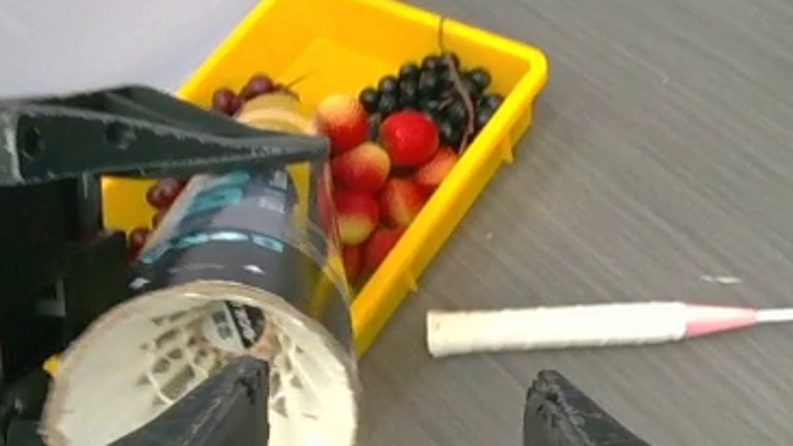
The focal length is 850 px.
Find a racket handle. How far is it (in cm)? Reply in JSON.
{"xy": [648, 320], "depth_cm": 52.9}
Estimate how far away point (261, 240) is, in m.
0.217
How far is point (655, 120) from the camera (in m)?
0.627
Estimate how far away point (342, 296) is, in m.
0.230
